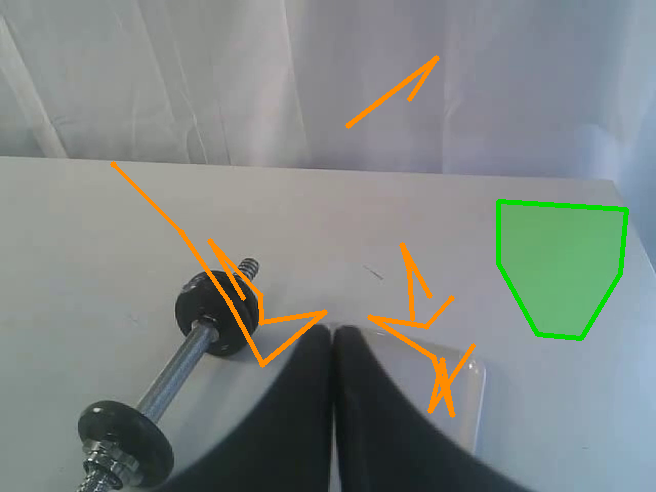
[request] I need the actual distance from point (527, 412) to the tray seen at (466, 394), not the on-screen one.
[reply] That's roughly 5.8 centimetres.
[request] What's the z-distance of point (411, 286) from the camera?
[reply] Estimated at 66.3 centimetres.
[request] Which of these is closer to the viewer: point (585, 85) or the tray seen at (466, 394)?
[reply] It looks like the tray seen at (466, 394) is nearer.
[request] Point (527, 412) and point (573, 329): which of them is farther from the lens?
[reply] Point (573, 329) lies farther out.
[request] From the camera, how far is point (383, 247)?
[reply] About 73.7 centimetres.
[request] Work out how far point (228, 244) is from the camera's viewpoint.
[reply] 75.9 centimetres or so.
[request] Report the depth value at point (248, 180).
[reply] Close to 91.5 centimetres.
